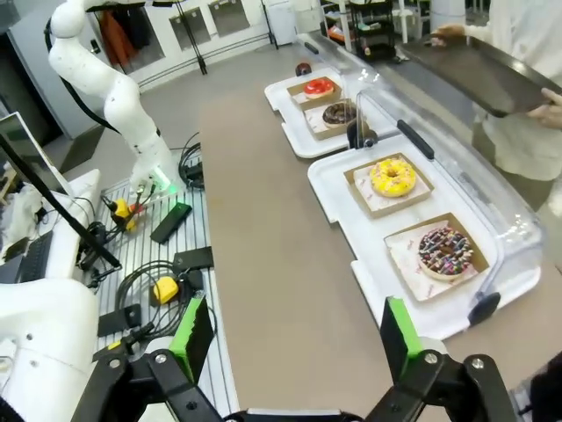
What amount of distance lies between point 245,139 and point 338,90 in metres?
0.326

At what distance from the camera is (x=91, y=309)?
1.206 ft

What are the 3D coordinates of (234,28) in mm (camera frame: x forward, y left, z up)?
(3540, 598, 2420)

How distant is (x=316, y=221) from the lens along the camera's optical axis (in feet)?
2.077

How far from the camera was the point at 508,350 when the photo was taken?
1.214 feet

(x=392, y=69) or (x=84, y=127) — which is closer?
(x=392, y=69)

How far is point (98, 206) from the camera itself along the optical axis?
1120mm

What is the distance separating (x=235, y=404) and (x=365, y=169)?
0.552 meters

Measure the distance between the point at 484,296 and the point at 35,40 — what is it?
448.3 centimetres

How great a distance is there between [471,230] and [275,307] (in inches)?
15.03

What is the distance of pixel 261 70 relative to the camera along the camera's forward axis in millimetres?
3233

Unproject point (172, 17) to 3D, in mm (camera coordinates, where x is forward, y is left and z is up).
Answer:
(3201, 1340, 2466)

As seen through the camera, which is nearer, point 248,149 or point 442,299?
point 442,299

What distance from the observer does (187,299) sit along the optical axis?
0.735m

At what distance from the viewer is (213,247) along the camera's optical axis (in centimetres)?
65.2

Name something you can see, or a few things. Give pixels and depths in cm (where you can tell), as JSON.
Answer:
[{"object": "dark serving tray", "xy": [492, 74]}, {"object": "yellow donut", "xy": [392, 176], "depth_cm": 63.6}, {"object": "sprinkled chocolate donut", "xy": [447, 251], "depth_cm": 46.8}, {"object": "red donut", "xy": [318, 85], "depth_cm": 93.0}]

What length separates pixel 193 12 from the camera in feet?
10.660

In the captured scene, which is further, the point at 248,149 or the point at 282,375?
the point at 248,149
